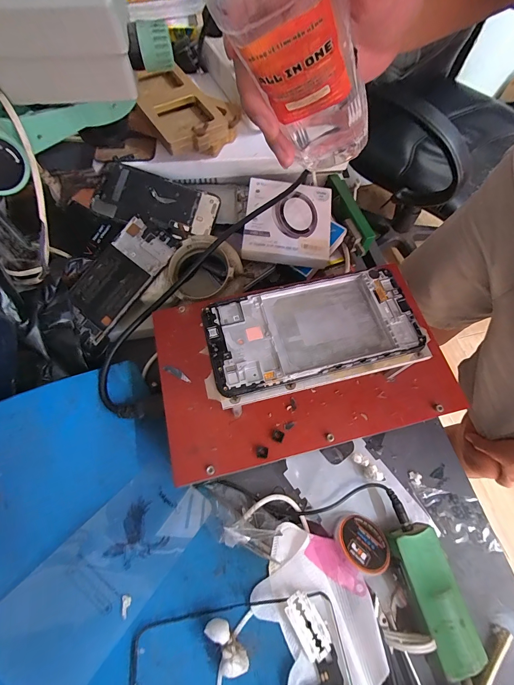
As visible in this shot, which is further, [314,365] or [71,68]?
[71,68]

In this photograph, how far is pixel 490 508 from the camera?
3.358ft

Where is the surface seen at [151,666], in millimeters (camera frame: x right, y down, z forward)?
(-71, 218, 205)

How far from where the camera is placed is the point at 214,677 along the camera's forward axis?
0.212 meters

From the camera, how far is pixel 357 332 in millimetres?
230

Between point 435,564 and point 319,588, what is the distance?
10.4 centimetres

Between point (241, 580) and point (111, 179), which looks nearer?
point (241, 580)

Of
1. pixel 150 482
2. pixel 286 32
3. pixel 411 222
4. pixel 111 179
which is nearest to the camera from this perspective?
pixel 286 32

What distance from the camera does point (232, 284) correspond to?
33.8 centimetres

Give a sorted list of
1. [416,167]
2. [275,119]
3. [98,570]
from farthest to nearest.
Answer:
[416,167]
[98,570]
[275,119]

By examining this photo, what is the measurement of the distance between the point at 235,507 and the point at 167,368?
0.493 feet

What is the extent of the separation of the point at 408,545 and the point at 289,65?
0.359 metres

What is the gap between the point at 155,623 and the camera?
0.218 meters

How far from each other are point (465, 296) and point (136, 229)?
1.748ft

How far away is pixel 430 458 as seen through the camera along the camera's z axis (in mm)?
329

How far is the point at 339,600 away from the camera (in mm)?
245

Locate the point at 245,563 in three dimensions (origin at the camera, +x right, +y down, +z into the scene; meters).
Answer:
(-0.010, 0.190, 0.262)

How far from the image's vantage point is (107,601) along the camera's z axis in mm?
217

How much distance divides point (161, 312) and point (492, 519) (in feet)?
4.182

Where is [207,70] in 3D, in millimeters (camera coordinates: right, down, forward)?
(-74, -406, 456)

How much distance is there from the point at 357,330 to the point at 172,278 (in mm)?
218

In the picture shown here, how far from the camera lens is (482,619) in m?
0.276

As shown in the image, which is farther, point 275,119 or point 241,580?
point 241,580
